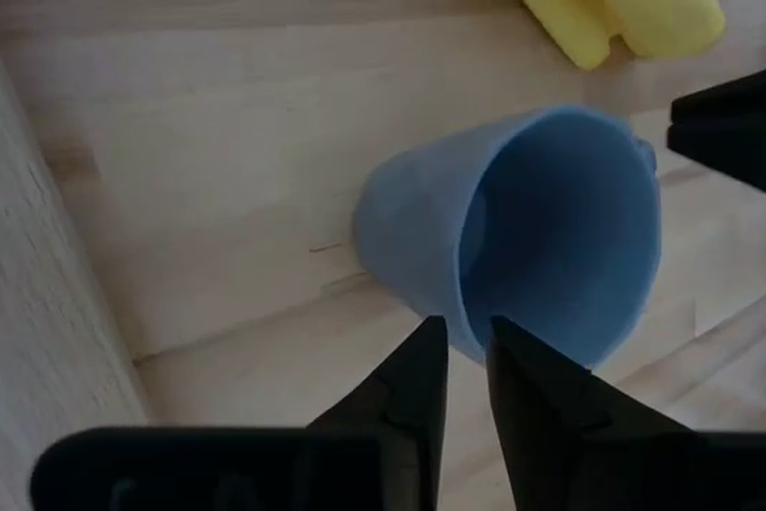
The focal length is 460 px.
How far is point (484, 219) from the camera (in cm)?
22.4
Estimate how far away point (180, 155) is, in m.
0.174
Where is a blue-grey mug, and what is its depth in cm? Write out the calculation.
Location: (536, 234)
Endpoints: (353, 237), (660, 237)
Size in the image = 660 - 353 = 307 px
Physical size ≈ 12.4 cm
Depth = focal length · physical size / size in the image = 460 · 12.4 / 307 = 18.6 cm
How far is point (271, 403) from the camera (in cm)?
21.1
